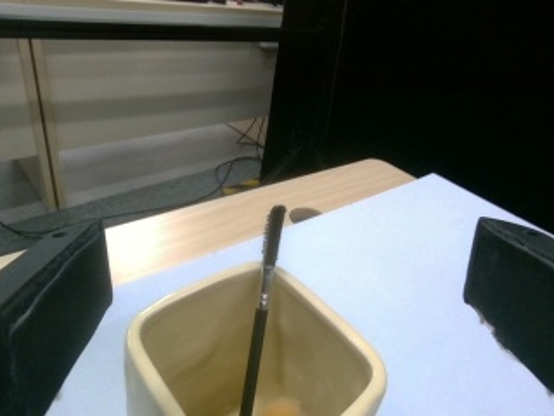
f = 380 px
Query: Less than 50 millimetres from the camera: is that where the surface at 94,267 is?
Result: no
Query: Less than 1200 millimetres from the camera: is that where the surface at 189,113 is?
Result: no
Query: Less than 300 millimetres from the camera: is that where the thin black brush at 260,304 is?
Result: yes
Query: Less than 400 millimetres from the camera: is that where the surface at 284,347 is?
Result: yes
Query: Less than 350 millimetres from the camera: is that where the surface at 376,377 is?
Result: yes
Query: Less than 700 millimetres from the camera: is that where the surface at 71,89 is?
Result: no
